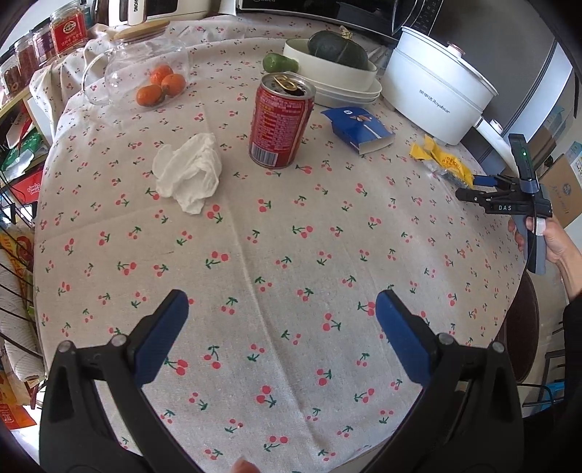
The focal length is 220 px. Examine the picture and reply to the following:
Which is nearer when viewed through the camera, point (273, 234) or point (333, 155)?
point (273, 234)

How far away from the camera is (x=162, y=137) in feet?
0.731

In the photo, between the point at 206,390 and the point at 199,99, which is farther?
the point at 199,99

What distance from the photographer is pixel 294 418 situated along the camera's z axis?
0.386 ft

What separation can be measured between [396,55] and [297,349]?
1.604ft

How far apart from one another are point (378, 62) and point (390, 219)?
48.7cm

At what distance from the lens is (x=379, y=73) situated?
1.426 feet

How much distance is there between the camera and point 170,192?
17.8cm

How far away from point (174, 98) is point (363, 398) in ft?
1.381

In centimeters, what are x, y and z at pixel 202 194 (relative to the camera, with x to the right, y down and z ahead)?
(-6.7, -2.9, 18.1)

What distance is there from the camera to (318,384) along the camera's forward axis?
134 millimetres

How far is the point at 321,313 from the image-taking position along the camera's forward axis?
16.2 centimetres

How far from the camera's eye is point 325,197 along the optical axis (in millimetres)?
216

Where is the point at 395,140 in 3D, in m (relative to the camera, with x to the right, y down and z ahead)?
(0.177, -0.137, 0.294)

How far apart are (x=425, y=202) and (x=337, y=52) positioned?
0.243 metres

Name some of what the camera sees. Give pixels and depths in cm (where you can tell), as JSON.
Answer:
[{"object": "wire rack", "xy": [15, 262]}, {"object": "green squash", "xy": [338, 47], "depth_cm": 23.7}, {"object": "crumpled white tissue", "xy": [189, 171], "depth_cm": 17.5}, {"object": "flattened blue carton", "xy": [358, 127], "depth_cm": 24.3}, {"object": "opened red can", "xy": [280, 124], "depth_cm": 17.3}]

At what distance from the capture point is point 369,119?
0.263 metres

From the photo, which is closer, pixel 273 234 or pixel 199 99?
pixel 273 234
